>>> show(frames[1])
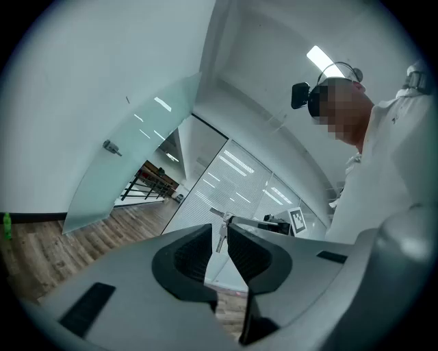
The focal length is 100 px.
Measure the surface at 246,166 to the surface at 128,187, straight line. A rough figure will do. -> 8 ft
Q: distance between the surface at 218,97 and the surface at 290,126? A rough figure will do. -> 5 ft
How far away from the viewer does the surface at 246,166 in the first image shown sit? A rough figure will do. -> 5 ft
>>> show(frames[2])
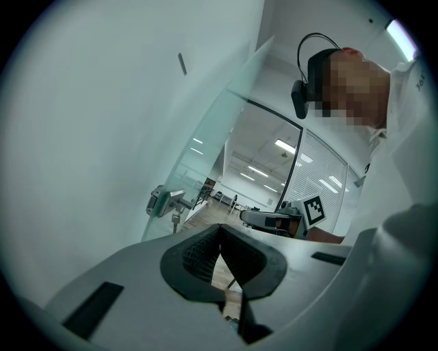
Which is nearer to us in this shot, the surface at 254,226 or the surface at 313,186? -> the surface at 254,226
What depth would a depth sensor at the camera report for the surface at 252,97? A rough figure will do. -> 3 ft
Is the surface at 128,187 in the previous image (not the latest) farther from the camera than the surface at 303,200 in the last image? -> yes
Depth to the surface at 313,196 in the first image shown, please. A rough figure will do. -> 7 ft
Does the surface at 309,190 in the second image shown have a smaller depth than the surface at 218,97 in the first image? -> yes
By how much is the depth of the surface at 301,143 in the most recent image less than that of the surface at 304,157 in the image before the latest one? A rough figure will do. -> 4 ft
